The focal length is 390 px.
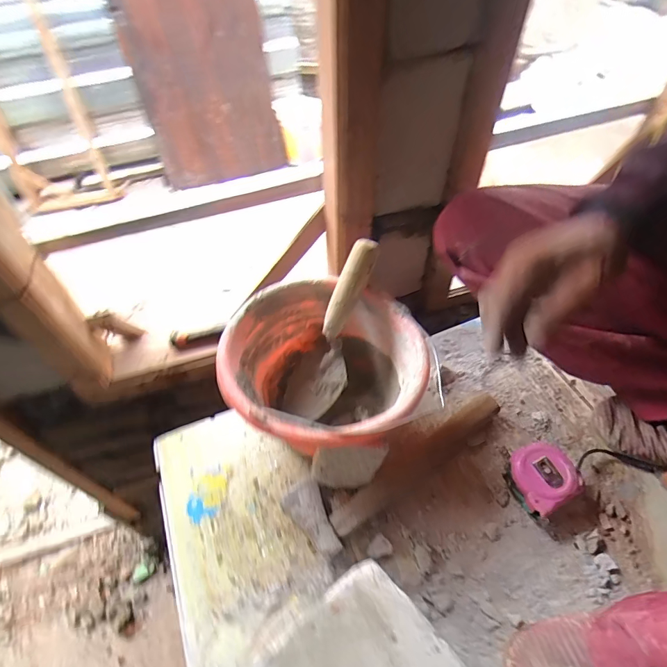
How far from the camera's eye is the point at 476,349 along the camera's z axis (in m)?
0.644

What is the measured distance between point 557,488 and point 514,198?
0.349 meters

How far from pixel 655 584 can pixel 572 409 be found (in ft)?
0.727

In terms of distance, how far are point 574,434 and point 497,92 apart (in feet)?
1.580

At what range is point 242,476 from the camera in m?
0.531

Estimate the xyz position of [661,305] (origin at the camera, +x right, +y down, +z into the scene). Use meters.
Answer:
(0.359, -0.031, 0.426)

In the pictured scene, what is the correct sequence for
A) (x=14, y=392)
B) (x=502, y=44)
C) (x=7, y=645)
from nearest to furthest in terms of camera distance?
(x=502, y=44)
(x=14, y=392)
(x=7, y=645)

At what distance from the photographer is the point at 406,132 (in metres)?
0.506

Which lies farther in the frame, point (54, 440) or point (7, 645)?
point (7, 645)

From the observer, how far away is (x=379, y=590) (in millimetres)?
375

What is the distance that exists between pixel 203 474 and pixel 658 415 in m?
0.600

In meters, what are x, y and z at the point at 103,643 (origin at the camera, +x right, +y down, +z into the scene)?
(-0.616, 0.828, 1.038)

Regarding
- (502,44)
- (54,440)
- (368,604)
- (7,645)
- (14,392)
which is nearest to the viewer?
(368,604)

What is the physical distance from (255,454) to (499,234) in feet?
1.393

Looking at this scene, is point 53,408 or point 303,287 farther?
point 53,408

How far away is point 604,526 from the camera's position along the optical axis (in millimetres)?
477

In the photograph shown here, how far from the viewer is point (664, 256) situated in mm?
409

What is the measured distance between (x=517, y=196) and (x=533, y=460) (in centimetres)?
32.4

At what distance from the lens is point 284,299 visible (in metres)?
0.540

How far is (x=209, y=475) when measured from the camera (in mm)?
524

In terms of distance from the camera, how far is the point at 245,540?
0.478 meters

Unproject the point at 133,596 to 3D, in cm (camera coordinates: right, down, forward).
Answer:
(-56.4, 74.0, 109.2)

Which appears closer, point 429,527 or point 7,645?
point 429,527
